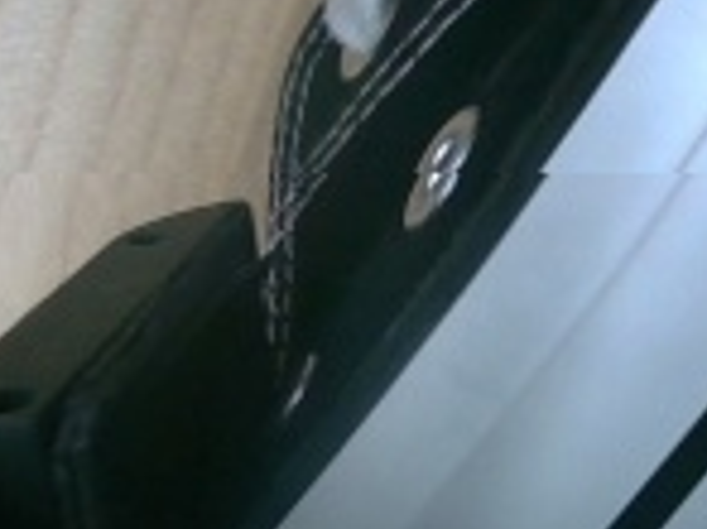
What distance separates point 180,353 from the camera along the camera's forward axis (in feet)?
0.273

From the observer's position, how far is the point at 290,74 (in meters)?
0.136

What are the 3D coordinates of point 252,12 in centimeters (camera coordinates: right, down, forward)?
(-1.2, -3.1, 13.6)

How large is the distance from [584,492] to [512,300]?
0.073 feet

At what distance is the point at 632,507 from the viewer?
0.278 ft

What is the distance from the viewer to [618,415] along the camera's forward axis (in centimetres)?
8.3

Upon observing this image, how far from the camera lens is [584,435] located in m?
0.084

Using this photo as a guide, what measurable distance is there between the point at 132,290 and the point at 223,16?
0.196 ft

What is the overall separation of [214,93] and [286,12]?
1.4 cm

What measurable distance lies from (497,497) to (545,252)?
0.019 m

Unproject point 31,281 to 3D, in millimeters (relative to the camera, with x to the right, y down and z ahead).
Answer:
(-39, 2, 143)

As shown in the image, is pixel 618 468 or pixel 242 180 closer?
pixel 618 468

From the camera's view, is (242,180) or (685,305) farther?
(242,180)

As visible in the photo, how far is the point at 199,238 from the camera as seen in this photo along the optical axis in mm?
94

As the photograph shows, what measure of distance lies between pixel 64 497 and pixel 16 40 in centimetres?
8.3

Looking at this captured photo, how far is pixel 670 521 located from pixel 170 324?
43 mm

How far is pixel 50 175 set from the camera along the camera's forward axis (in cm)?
14.1

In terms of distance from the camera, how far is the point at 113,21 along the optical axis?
138 mm

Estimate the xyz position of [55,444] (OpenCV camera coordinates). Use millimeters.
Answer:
(-18, 12, 72)

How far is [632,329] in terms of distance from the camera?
81 mm
